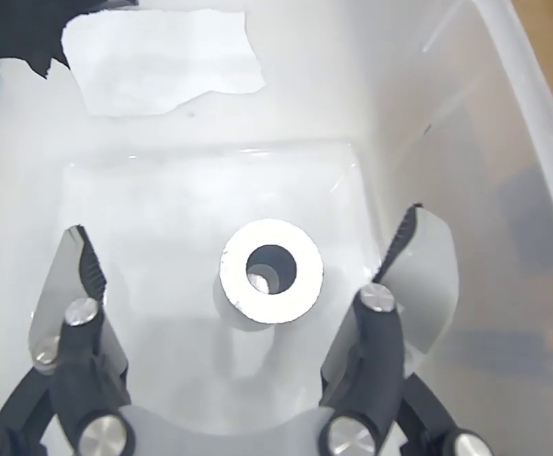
please estimate depth for point (x=398, y=16)
a: 11.5 centimetres b: 22.5 centimetres
=> a
please estimate depth for point (x=194, y=420)
a: 3.6 centimetres b: 7.3 centimetres c: 1.7 centimetres d: 15.0 centimetres
=> d
please estimate depth for point (x=118, y=97)
a: 26.7 centimetres b: 13.3 centimetres
=> b
